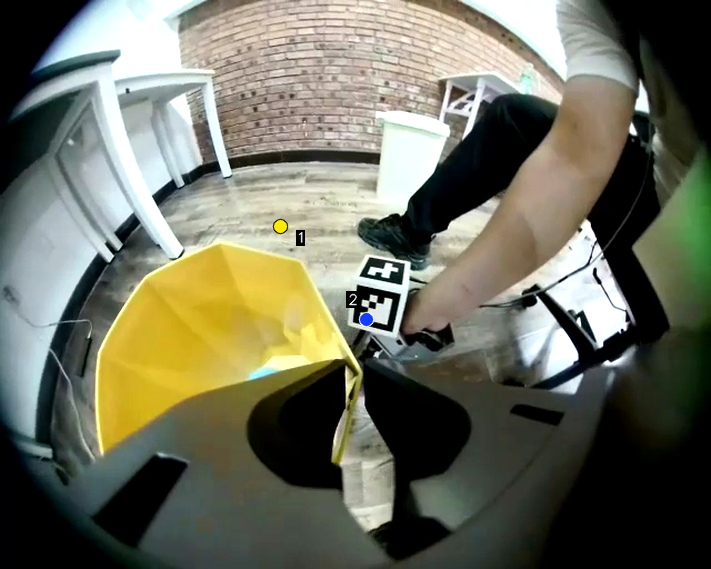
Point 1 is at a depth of 61.4 centimeters.
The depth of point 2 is 20.0 centimeters.
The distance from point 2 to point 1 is 58.0 centimeters.
